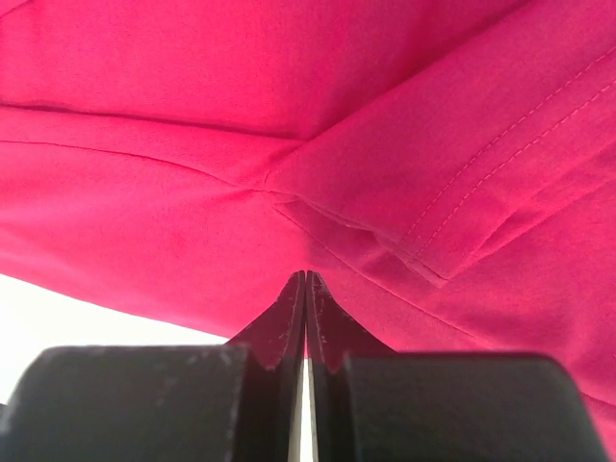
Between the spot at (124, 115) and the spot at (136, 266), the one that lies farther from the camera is the spot at (136, 266).
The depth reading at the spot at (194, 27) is 13.3 cm.
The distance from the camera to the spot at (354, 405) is 3.1 cm.
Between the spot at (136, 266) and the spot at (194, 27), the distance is 12.2 cm.
